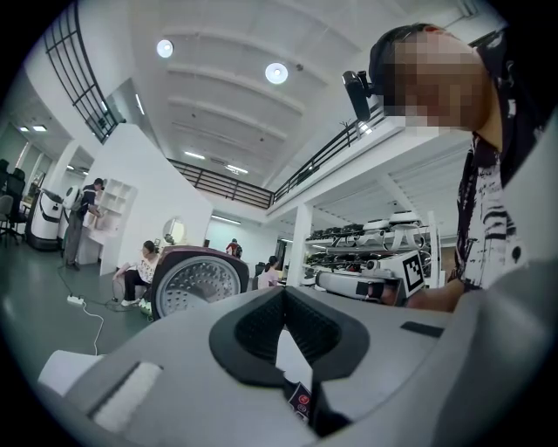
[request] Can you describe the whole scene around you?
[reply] I'm in a bright, high-ceilinged indoor space with white walls, a dark floor and a railed upper level. A person stands close by on the right, and several other people are sitting or standing further back. Racks of equipment fill part of the background.
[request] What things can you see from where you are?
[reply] I can see black gripper jaws, several people, a white shelf unit, equipment racks, a white power strip with a cable, ceiling lights and railings.
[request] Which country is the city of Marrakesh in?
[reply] Marrakesh is in Morocco.
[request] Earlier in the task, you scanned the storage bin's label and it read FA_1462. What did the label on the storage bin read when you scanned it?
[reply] FA_1462
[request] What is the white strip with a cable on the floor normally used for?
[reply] Supplying power to several plugs
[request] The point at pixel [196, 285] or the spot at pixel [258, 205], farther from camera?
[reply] the spot at pixel [258, 205]
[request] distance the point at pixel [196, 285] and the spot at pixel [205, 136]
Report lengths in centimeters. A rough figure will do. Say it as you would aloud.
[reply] seven hundred seventy-four centimetres
